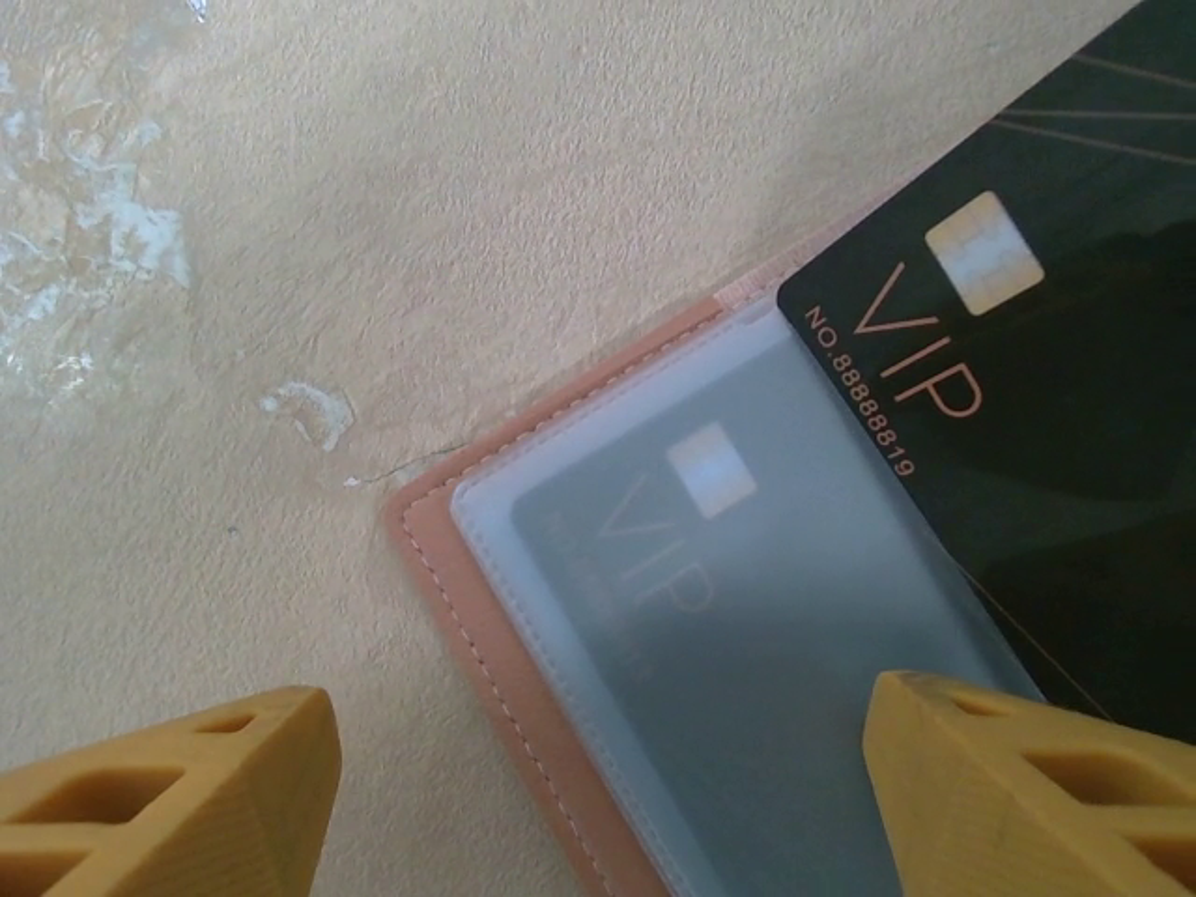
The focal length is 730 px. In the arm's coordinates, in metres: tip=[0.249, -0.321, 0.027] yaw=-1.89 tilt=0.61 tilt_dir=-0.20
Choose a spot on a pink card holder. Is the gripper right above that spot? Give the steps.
Pink card holder: pixel (468, 617)
Where the gripper would land: (598, 703)
Gap right in the image ≈ -0.020 m
Gap up in the image ≈ 0.011 m
Image right, in the arm's axes = (cos(yaw), sin(yaw)) = (cos(-1.89), sin(-1.89)) = (-0.314, -0.949)
Image up, in the arm's axes = (-sin(yaw), cos(yaw)) = (0.949, -0.314)
Move = gap right × image right + gap up × image up = -0.020 × (-0.314, -0.949) + 0.011 × (0.949, -0.314) = (0.017, 0.016) m
Goal = tip + move = (0.249, -0.321) + (0.017, 0.016) = (0.266, -0.305) m
Distance to move = √(0.017² + 0.016²) = 0.023 m
Lined up (within 0.02 m)? 0.023 ≥ 0.02, so no
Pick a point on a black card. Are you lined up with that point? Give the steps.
Black card: pixel (1047, 374)
Where the gripper would land: (598, 703)
Gap right in the image ≈ 0.050 m
Gap up in the image ≈ 0.040 m
Image right, in the arm's axes = (cos(yaw), sin(yaw)) = (cos(-1.89), sin(-1.89)) = (-0.314, -0.949)
Image up, in the arm's axes = (-sin(yaw), cos(yaw)) = (0.949, -0.314)
Move = gap right × image right + gap up × image up = 0.050 × (-0.314, -0.949) + 0.040 × (0.949, -0.314) = (0.022, -0.060) m
Goal = tip + move = (0.249, -0.321) + (0.022, -0.060) = (0.271, -0.381) m
Distance to move = √(0.022² + (-0.060)²) = 0.064 m
Lined up (within 0.02 m)? 0.064 ≥ 0.02, so no
